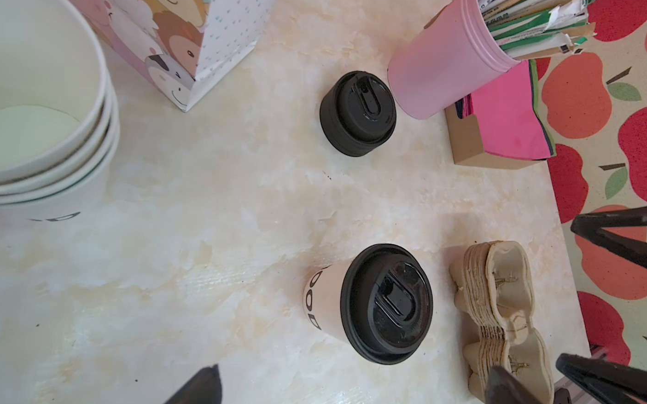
Which object has the greater depth, the spot at pixel [290, 270] or the spot at pixel [522, 227]? Tell me briefly.
That would be the spot at pixel [522, 227].

How far into the scene is the spot at pixel [631, 296], counting from the camera? Tell me briefly.
Depth: 58.6 cm.

Would you say the spot at pixel [296, 269] lies more than 10 cm from where the camera is?
Yes

Does the spot at pixel [592, 163] appear closer to the camera than the spot at pixel [517, 370] in this picture?
No

Let me know the depth of the spot at pixel [432, 171]. Tell me briefly.
Roughly 46.7 cm.

